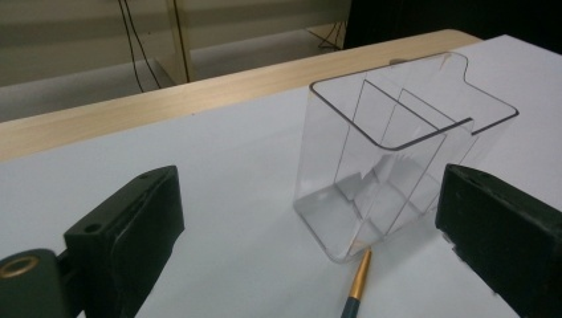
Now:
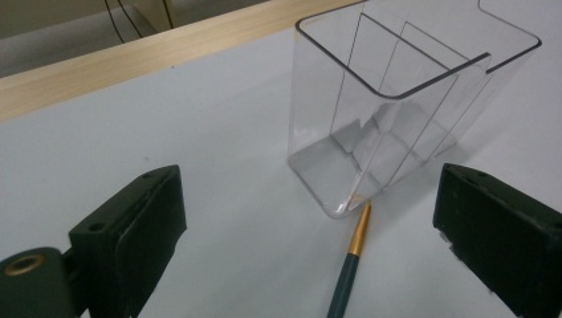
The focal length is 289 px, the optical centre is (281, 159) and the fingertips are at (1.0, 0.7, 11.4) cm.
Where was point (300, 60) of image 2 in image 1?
[311, 115]
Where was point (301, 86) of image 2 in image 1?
[311, 138]
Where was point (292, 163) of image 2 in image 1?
[297, 207]
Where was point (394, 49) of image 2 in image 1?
[392, 111]
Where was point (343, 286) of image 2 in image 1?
out of view
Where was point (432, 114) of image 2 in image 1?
[426, 168]
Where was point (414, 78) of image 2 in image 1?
[409, 136]
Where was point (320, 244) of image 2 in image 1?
[321, 286]
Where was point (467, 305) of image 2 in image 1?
out of view
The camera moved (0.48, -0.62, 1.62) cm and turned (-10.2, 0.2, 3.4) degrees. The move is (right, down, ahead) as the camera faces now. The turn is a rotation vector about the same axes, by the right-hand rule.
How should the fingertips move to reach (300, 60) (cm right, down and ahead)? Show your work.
In image 1: (311, 115)
Lens distortion: small
Corrected for the turn = (311, 115) rotated by (10.2, -0.2, -3.4) degrees = (307, 59)
Shift in x = 307 - 300 = 7 px, too small to triangulate
Estimated depth ≈ 13.3 cm
Right of the camera = (x - centre x) × depth / focal length = (300 - 281) × 13.3 / 289 = 0.9 cm
Down from the camera = (y - centre y) × depth / focal length = (60 - 159) × 13.3 / 289 = -4.6 cm
Offset = (right, down, depth) - fingertips = (0.9, -4.6, 13.3) - (1.0, 0.7, 11.4) = (-0.1, -5.3, 1.9) cm
Is that point where the fingertips would close? no
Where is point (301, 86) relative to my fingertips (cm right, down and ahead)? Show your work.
In image 1: (311, 138)
Lens distortion: small
Corrected for the turn = (311, 138) rotated by (10.2, -0.2, -3.4) degrees = (308, 83)
Shift in x = 308 - 301 = 7 px, too small to triangulate
Estimated depth ≈ 14.4 cm
Right of the camera = (x - centre x) × depth / focal length = (301 - 281) × 14.4 / 289 = 1.0 cm
Down from the camera = (y - centre y) × depth / focal length = (86 - 159) × 14.4 / 289 = -3.6 cm
Offset = (right, down, depth) - fingertips = (1.0, -3.6, 14.4) - (1.0, 0.7, 11.4) = (0.0, -4.3, 3.0) cm
Is that point where the fingertips would close? no
